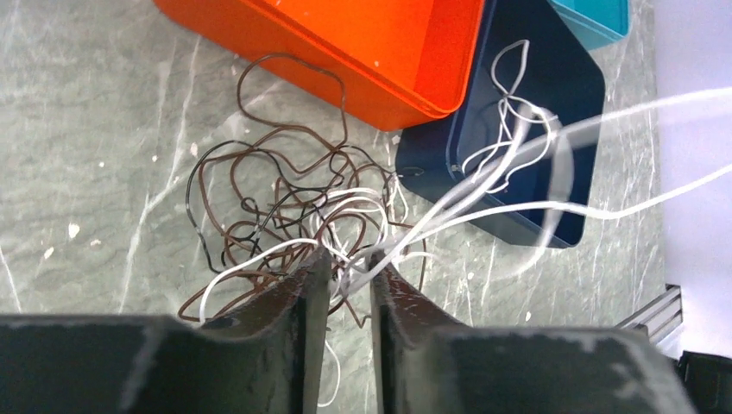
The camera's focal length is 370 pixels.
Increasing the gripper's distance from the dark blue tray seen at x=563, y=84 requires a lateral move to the left.
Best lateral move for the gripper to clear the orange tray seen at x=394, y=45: left.
